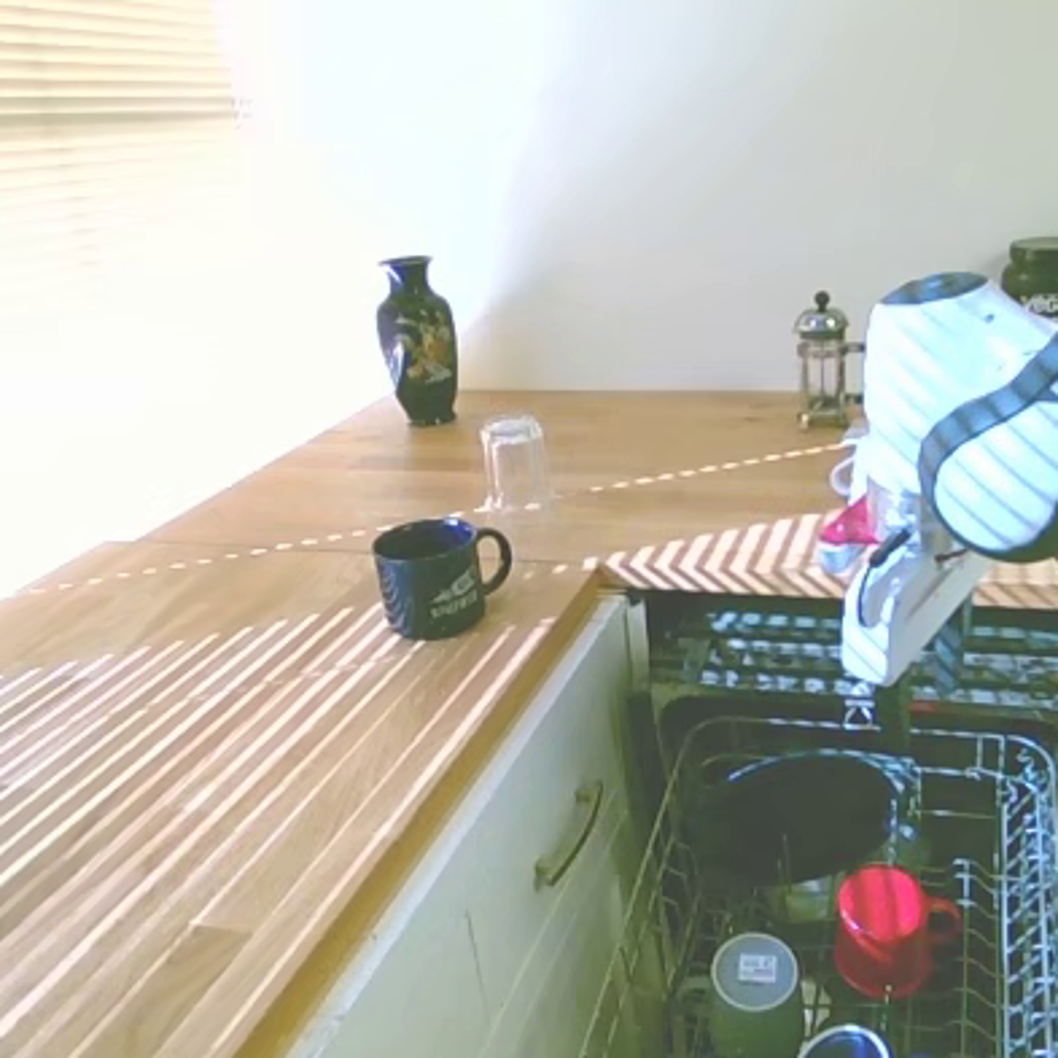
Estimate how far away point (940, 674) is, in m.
0.874
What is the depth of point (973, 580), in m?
0.814
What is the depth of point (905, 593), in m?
0.720
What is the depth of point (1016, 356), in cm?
65.4
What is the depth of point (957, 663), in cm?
85.8
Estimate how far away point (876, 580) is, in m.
0.712
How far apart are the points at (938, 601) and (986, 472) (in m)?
0.212
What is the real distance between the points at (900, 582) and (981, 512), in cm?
13.6
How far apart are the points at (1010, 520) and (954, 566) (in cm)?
20.6
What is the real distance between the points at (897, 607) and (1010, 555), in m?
0.129
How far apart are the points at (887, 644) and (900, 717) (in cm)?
10.3
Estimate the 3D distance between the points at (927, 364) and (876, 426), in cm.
6.0
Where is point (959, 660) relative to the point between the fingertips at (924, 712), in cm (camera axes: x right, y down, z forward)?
3.0, -4.0, 0.7
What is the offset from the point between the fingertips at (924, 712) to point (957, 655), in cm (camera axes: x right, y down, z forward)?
2.7, -4.4, 0.6
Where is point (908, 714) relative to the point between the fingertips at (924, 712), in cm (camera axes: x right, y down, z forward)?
-2.6, -0.7, -5.6
